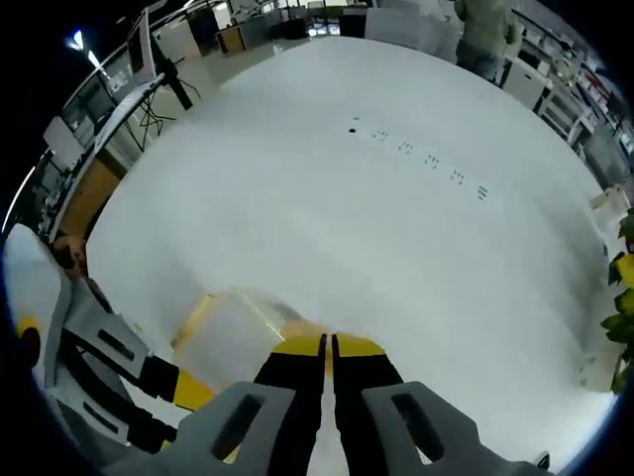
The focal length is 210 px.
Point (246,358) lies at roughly 184 mm from the camera.
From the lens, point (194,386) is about 82 mm away.
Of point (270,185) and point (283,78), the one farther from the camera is point (283,78).
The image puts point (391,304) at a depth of 192 mm.
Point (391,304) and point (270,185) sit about 203 mm from each other.
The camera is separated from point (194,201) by 269 mm.
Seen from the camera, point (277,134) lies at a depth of 301 mm.
